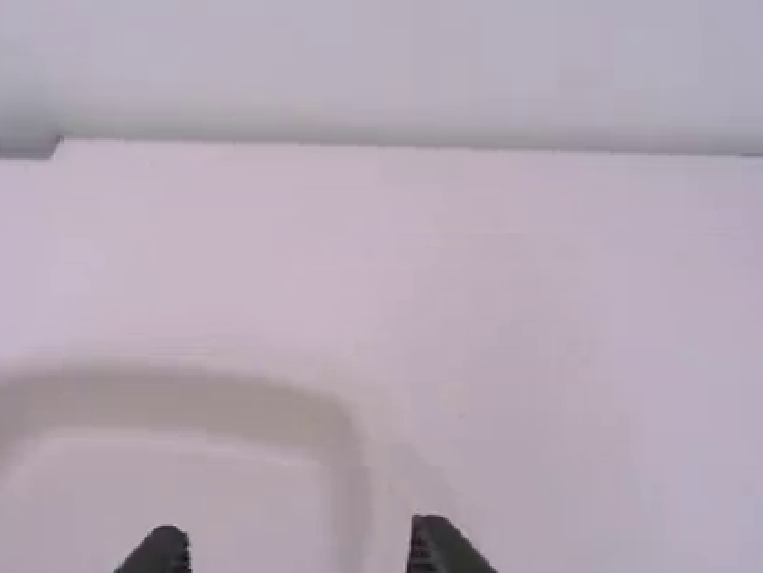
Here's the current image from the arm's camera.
Operator: so is the cream oval dish located at column 104, row 519 left of the tool tip or what
True or false?
Robot: true
Operator: What's the along-axis gap between the gripper tips and the cream oval dish located at column 104, row 519, in centimeters? Answer in a sentence.
Robot: I'd say 16.4 centimetres.
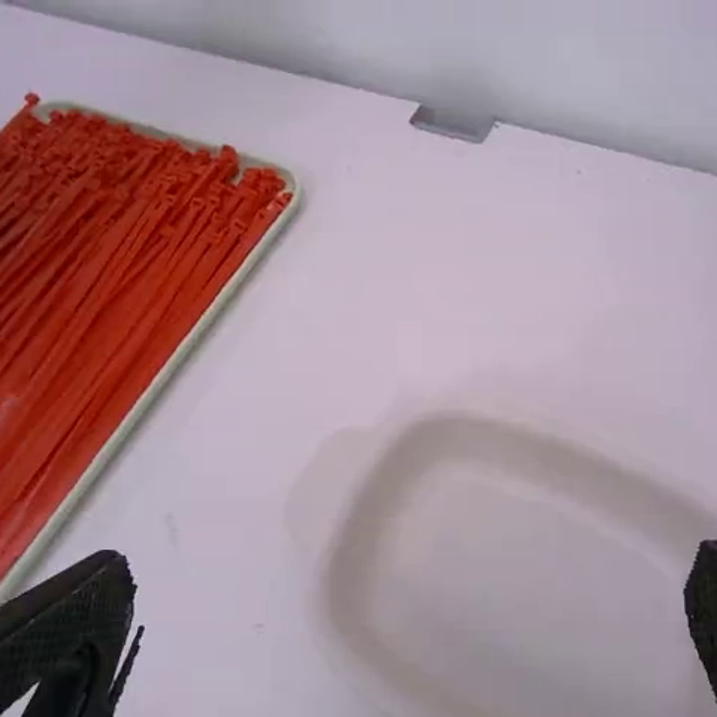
Operator: so is the pale flat tray located at column 129, row 424 left of the tool tip or what
True or false?
Robot: true
Operator: What's the along-axis gap between the gripper tips and the small grey bracket located at column 451, row 123, in centimeters? Answer in a sentence.
Robot: I'd say 44.6 centimetres.
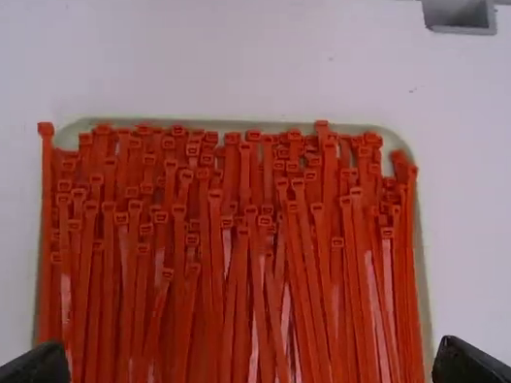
Operator: so is the pale flat tray located at column 401, row 143 left of the tool tip or what
True or false?
Robot: false
Operator: What's the along-axis gap between the gripper tips and the small grey bracket located at column 458, row 15, in centimeters? Answer in a sentence.
Robot: I'd say 31.5 centimetres.
